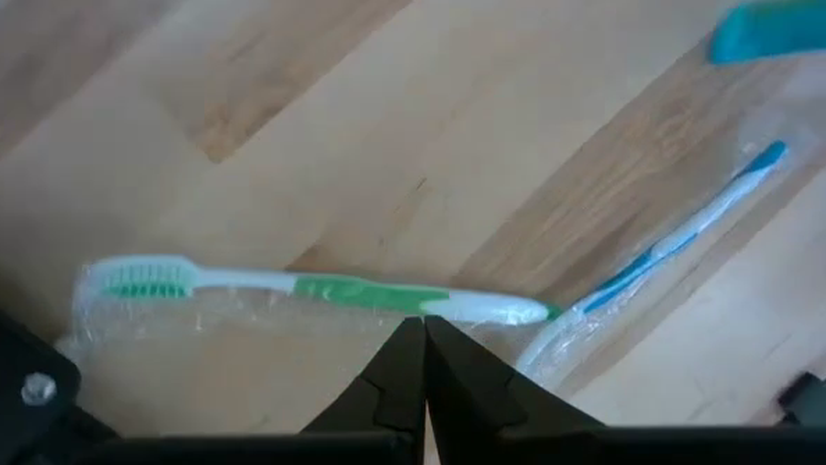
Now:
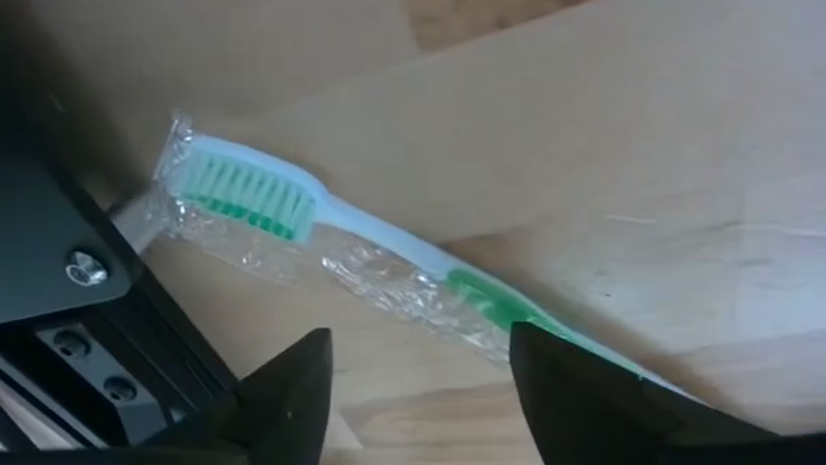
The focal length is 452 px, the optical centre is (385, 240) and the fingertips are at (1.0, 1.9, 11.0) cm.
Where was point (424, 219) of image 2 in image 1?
[265, 255]
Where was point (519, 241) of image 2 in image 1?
[328, 245]
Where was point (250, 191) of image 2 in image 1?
[145, 280]
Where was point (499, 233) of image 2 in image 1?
[314, 245]
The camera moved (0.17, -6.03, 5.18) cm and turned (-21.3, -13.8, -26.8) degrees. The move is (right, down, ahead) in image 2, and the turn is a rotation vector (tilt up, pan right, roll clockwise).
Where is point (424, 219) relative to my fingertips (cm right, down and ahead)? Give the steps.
Same point in image 1: (265, 255)
Lens distortion: small
Corrected for the turn = (265, 255) rotated by (21.3, 13.8, 26.8) degrees = (416, 55)
Shift in y = 55 − 219 = -164 px
Pixels from centre = 55 − 240 = -185 px
Depth = (focal length × move down − pixels from centre × move ahead) / shift = (452 × (-6.03) − (-185) × 5.18) / (-164) = (-2725.56 − (-958.3)) / (-164) = -1767.26 / (-164) = 10.8 cm
Right of the camera = (x − centre x) × depth / focal length = (424 − 385) × 10.8 / 452 = 0.9 cm
Down from the camera = (y − centre y) × depth / focal length = (219 − 240) × 10.8 / 452 = -0.5 cm
Offset = (right, down, depth) − fingertips = (0.9, -0.5, 10.8) − (1.0, 1.9, 11.0) = (-0.1, -2.4, -0.2) cm
Between the fingers? no
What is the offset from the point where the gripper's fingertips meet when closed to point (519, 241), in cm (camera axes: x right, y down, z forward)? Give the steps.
Same point in image 1: (328, 245)
Lens distortion: small
Corrected for the turn = (328, 245) rotated by (21.3, 13.8, 26.8) degrees = (480, 73)
Shift in y = 73 − 241 = -168 px
Pixels from centre = 73 − 240 = -167 px
Depth = (focal length × move down − pixels from centre × move ahead) / shift = (452 × (-6.03) − (-167) × 5.18) / (-168) = (-2725.56 − (-865.06)) / (-168) = -1860.5 / (-168) = 11.1 cm
Right of the camera = (x − centre x) × depth / focal length = (519 − 385) × 11.1 / 452 = 3.3 cm
Down from the camera = (y − centre y) × depth / focal length = (241 − 240) × 11.1 / 452 = 0.0 cm
Offset = (right, down, depth) − fingertips = (3.3, 0.0, 11.1) − (1.0, 1.9, 11.0) = (2.3, -1.9, 0.1) cm
Between the fingers? maybe
